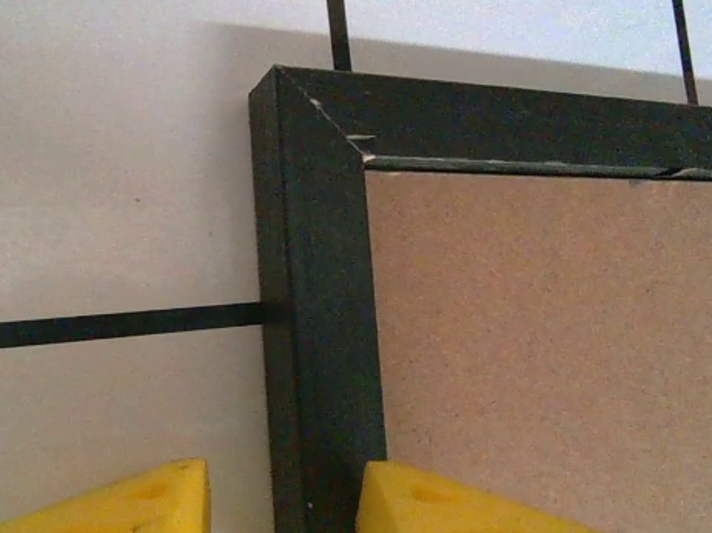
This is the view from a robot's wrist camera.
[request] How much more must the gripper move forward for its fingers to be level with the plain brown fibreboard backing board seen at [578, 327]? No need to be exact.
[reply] 4 cm
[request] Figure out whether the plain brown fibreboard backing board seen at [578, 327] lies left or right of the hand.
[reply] right
